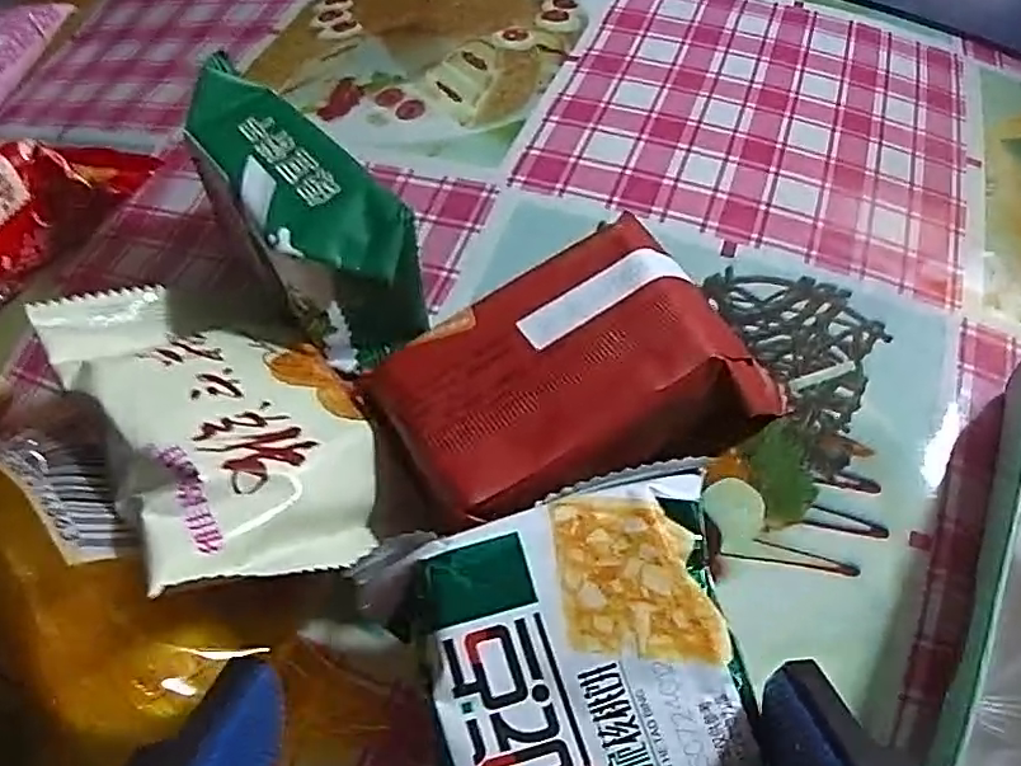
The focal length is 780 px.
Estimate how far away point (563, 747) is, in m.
0.109
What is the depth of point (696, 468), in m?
0.133
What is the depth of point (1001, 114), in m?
0.201
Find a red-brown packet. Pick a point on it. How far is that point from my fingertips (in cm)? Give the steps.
Where the fingertips would meet: at (520, 670), depth ≈ 12.9 cm
Red-brown packet: at (596, 366), depth ≈ 14.6 cm
Ahead = object depth - fingertip depth = 14.6 - 12.9 = 1.7 cm
Right of the fingertips ≈ 1.4 cm
Down from the fingertips ≈ -5.3 cm
Straight-line distance = √(ahead² + right² + down²) = √(1.7² + 1.4² + (-5.3)²) = 5.7 cm
